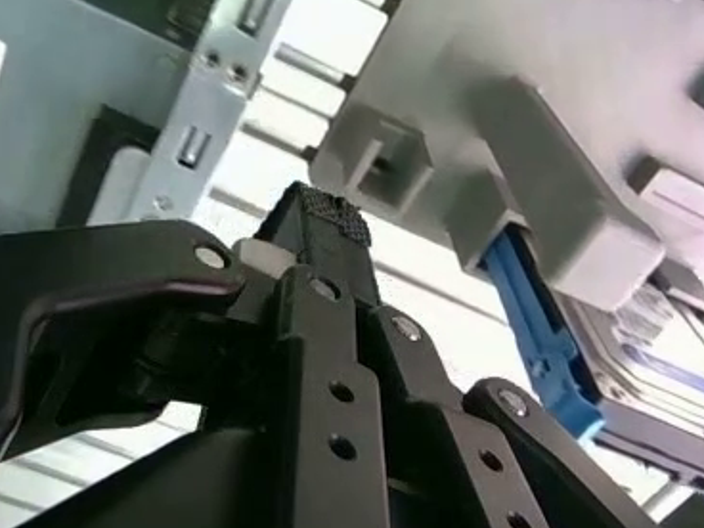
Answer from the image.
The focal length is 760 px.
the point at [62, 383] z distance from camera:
9.4 centimeters
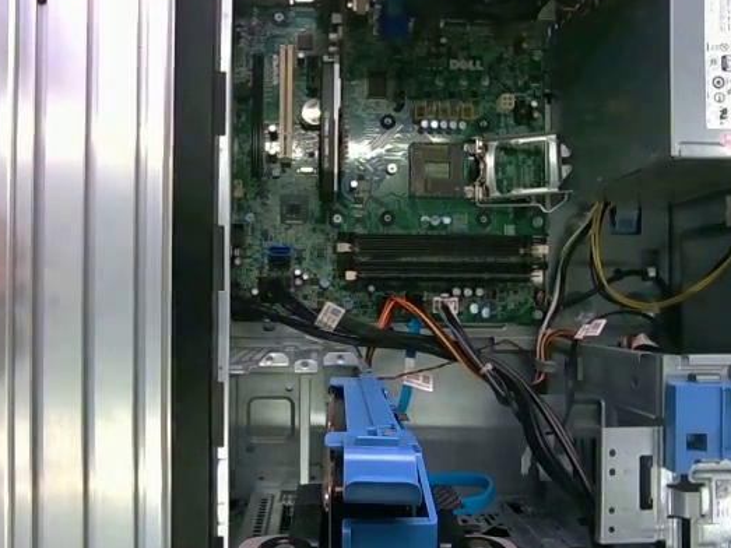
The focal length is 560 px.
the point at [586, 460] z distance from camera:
38.8 centimeters
